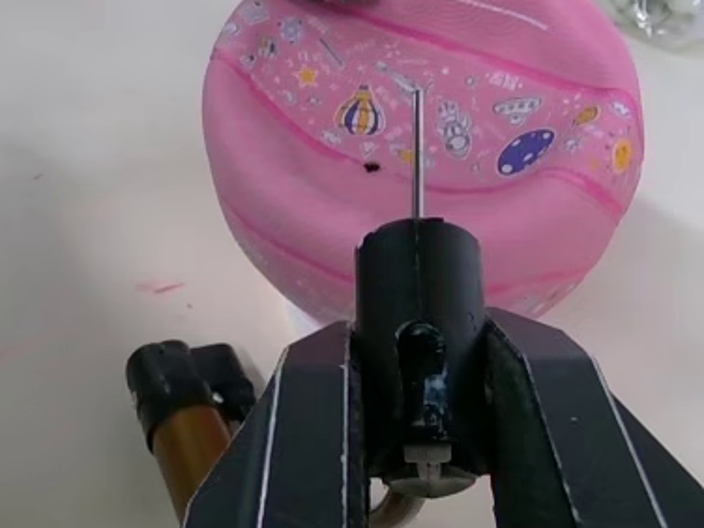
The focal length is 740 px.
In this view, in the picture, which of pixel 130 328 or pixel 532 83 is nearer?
pixel 532 83

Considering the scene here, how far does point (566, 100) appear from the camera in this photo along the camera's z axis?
25.4cm

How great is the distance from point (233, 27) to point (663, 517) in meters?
0.254

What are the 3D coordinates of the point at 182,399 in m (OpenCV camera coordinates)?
(-0.059, 0.047, 0.254)

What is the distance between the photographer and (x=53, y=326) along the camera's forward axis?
0.332 m

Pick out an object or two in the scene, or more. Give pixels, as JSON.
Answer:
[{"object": "thin metal needle", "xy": [420, 158]}]

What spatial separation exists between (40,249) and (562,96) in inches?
10.52

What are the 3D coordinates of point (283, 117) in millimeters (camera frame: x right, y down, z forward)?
(-25, -53, 268)

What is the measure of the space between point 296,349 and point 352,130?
0.607 ft

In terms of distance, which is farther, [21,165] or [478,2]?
[21,165]

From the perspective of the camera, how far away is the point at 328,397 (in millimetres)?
74

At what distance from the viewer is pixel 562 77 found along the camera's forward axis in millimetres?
256

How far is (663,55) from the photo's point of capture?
23.53 inches

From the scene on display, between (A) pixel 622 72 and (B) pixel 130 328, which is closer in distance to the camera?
(A) pixel 622 72

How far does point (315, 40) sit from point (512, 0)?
7.2cm

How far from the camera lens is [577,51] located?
0.253 m

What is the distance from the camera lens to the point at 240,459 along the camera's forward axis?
2.64 inches

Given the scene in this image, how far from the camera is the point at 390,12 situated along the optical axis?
10.77 inches
